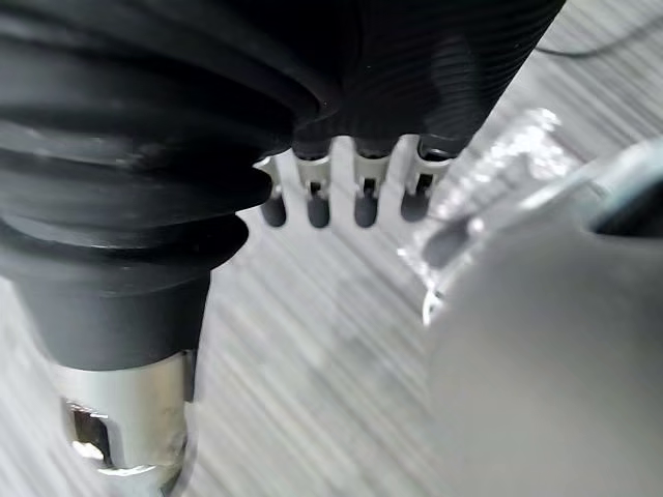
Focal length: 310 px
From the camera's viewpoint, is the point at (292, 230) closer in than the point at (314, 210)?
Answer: No.
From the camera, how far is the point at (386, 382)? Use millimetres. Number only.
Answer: 615
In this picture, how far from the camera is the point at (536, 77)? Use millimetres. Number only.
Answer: 473
